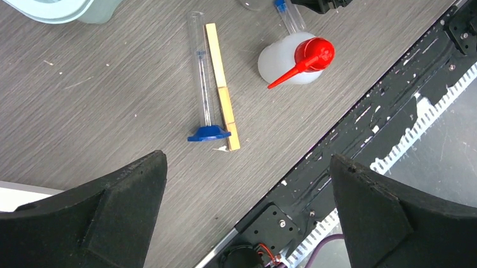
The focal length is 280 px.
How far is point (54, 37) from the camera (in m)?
0.334
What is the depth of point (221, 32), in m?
0.380
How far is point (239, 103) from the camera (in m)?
0.398
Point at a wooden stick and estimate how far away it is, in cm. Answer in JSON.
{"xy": [234, 146], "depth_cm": 38.6}
